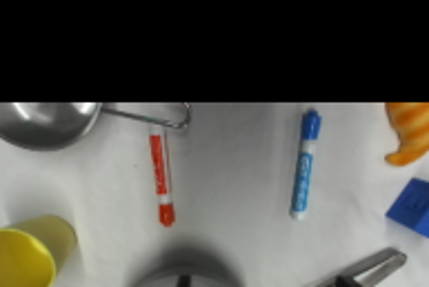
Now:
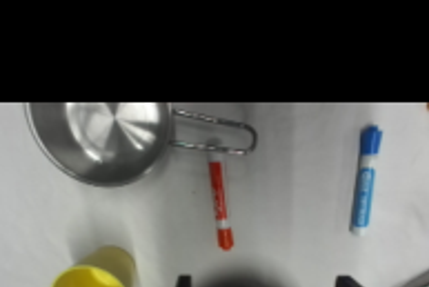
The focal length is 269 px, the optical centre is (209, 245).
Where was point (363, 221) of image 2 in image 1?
[301, 205]
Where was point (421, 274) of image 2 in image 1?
[357, 262]
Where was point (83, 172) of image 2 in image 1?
[12, 134]
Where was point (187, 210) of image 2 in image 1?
[128, 183]
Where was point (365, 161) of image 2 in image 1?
[305, 146]
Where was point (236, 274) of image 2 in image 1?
[178, 251]
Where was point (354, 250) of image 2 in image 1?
[294, 234]
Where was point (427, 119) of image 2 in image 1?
[366, 109]
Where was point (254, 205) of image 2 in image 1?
[195, 183]
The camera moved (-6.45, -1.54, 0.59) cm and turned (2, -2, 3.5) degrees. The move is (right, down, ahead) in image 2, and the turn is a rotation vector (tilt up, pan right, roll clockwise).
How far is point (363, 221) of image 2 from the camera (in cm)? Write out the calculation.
In image 1: (301, 205)
Lens distortion: small
Corrected for the turn = (301, 205) rotated by (-2, 2, -3.5) degrees = (309, 208)
Parallax in x = 309 − 363 = -54 px
Pixels from centre = 309 − 209 = 100 px
Depth = (focal length × move right − pixels from centre × move ahead) / parallax = (269 × (-6.45) − 100 × 0.59) / (-54) = (-1735.05 − 59) / (-54) = -1794.05 / (-54) = 33.2 cm
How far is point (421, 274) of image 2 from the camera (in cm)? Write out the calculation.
In image 1: (357, 262)
Lens distortion: small
Corrected for the turn = (357, 262) rotated by (-2, 2, -3.5) degrees = (371, 262)
Parallax in x = 371 − 421 = -50 px
Pixels from centre = 371 − 209 = 162 px
Depth = (focal length × move right − pixels from centre × move ahead) / parallax = (269 × (-6.45) − 162 × 0.59) / (-50) = (-1735.05 − 95.58) / (-50) = -1830.63 / (-50) = 36.6 cm
